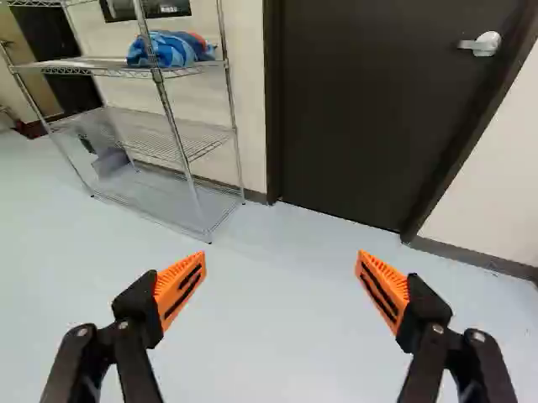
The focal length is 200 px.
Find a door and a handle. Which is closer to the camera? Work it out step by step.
Door: pixel (361, 109), depth ~ 91.0 cm
Handle: pixel (483, 44), depth ~ 63.0 cm
Compare the depths: 63.0 < 91.0
Closer to the camera: handle
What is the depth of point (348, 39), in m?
0.777
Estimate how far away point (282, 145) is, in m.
1.186
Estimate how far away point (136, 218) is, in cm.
134.1
